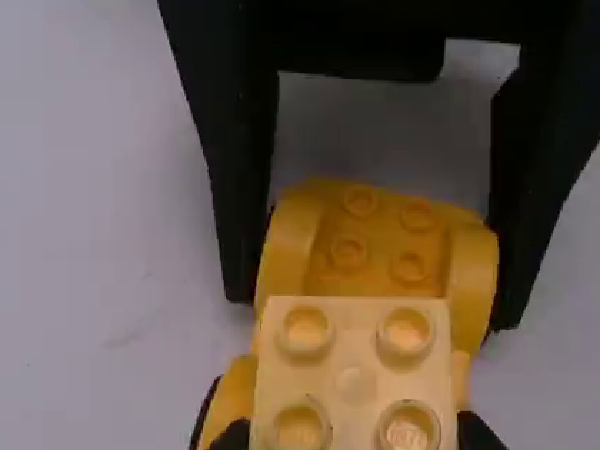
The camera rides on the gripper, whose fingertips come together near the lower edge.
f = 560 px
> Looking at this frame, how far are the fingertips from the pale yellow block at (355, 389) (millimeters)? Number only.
14
